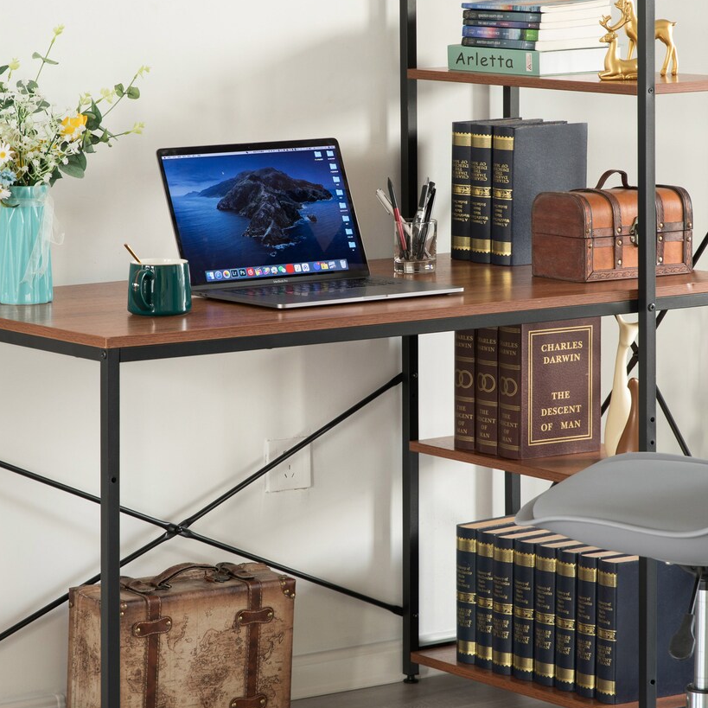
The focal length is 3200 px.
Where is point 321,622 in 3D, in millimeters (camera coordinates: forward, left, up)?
(6123, 63, -513)

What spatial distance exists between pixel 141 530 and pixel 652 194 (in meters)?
1.14

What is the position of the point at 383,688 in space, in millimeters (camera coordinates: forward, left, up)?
(6203, -57, -647)

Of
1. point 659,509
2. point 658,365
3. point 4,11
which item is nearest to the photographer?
point 659,509

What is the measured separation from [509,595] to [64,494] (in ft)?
2.82

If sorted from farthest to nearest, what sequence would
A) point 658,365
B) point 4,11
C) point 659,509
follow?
point 658,365 > point 4,11 > point 659,509

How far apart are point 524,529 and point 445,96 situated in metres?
0.85

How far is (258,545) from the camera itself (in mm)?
5985

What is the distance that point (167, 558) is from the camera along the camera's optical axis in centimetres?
584

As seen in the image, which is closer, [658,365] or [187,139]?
[187,139]

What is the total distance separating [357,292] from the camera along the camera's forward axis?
518cm

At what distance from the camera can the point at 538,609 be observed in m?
5.80

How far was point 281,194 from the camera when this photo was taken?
553 centimetres

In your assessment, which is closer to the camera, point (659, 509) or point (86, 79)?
point (659, 509)

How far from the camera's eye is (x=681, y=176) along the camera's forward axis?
6.65 metres

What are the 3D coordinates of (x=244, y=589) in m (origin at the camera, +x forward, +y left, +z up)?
(5.60, 0.19, -0.41)

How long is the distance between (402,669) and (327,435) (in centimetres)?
54

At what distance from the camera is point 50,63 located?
5.29 meters

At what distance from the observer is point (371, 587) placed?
20.5 ft

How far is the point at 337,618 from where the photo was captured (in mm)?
6162

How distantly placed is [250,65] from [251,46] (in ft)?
0.11

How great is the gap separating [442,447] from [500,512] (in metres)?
0.56
